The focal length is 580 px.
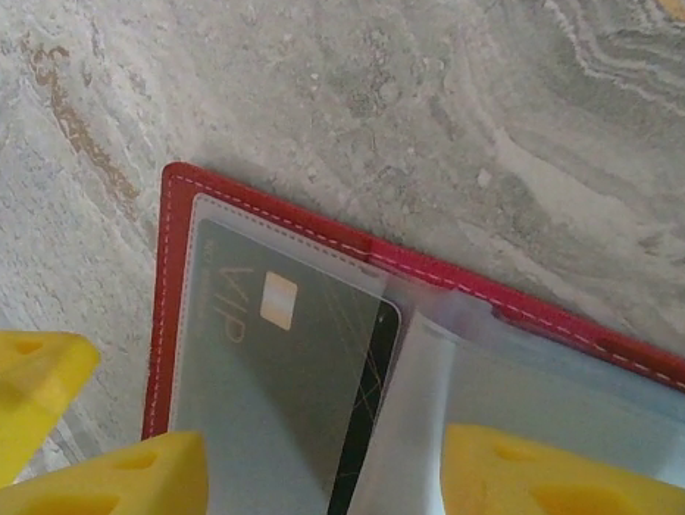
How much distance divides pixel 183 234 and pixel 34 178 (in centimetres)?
8.1

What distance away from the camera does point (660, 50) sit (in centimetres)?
8.2

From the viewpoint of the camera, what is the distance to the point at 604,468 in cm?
7.6

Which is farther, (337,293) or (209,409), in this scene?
(209,409)

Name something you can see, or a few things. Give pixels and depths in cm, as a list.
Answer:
- small red fold-over card holder (272,211): 12.4 cm

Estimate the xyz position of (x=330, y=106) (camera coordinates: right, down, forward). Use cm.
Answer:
(-0.3, -3.1, 11.6)

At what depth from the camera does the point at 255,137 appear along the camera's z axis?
0.421 feet

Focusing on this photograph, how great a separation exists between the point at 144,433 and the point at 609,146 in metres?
0.15

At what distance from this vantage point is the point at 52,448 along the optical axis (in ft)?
0.72

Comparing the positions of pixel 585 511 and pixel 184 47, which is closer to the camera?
pixel 585 511

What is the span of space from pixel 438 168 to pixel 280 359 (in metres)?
0.05

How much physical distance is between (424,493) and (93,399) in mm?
131

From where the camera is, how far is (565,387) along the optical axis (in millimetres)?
91

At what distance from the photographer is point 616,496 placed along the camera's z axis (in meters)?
0.07

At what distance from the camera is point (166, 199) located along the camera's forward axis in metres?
0.15

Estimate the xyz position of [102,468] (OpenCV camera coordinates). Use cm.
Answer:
(-3.2, 2.8, 7.7)

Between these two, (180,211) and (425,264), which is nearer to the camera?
(425,264)

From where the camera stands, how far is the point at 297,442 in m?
0.13
